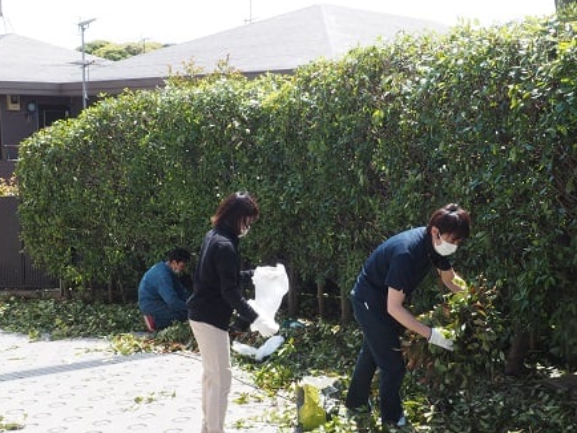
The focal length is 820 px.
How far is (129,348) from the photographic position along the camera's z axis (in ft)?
31.5

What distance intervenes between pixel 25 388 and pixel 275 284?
9.84 ft

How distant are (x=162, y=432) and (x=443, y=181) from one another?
3.04 meters

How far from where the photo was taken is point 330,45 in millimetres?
17635

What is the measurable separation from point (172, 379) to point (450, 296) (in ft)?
10.7

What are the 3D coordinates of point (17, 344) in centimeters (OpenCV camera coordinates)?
(-353, 168, 1075)

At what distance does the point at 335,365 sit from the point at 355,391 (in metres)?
1.83

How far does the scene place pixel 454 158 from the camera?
22.0ft

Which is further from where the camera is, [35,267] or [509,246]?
[35,267]

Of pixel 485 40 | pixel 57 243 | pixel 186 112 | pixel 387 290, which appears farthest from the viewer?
pixel 57 243

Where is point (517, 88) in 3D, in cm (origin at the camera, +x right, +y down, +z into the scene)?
(164, -92, 580)

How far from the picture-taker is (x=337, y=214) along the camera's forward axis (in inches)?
334

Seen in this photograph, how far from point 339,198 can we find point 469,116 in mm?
2223

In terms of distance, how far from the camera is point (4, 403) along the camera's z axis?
741cm

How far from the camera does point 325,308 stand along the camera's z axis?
32.8 ft

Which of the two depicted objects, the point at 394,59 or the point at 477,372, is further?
the point at 394,59

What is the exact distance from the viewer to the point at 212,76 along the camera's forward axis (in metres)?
14.5

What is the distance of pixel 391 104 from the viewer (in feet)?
24.5

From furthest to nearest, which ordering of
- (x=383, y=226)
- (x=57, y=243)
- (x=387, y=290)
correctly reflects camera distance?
(x=57, y=243) → (x=383, y=226) → (x=387, y=290)

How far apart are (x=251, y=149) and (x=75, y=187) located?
12.9ft

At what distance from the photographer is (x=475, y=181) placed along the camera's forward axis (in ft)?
20.6

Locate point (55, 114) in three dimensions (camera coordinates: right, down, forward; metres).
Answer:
(-6.88, -2.99, 24.49)

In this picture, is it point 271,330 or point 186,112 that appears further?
point 186,112
